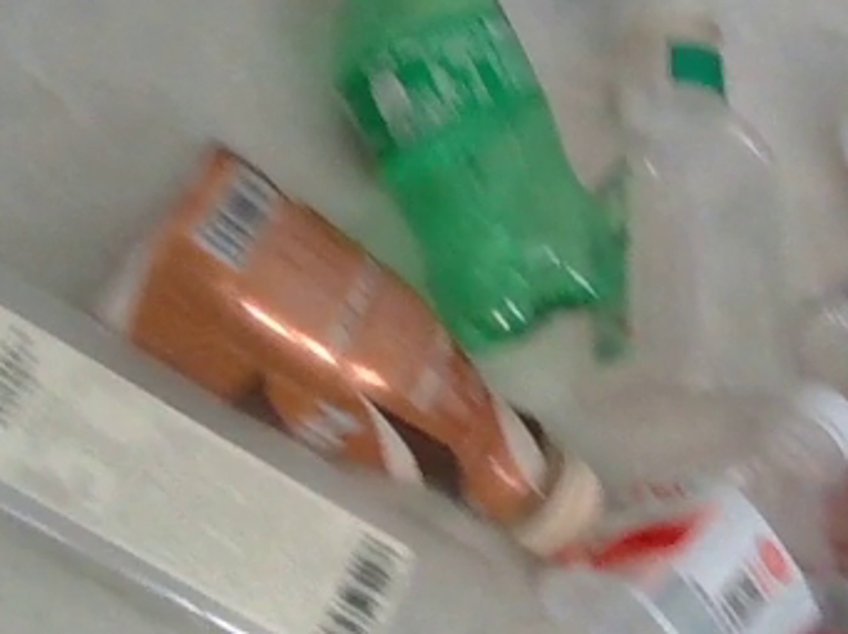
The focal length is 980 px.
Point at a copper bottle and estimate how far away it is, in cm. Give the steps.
Pixel: (317, 334)
Edges: (316, 451), (427, 301)
Span in the image = √((427 − 316)² + (451 − 301)²) = 187 px
True span ≈ 5.2 cm
Distance from the camera = focal length × true span / span in the image = 980 × 5.2 / 187 = 27.3 cm
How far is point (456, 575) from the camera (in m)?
0.255
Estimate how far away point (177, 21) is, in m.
0.333
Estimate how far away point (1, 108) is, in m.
0.300
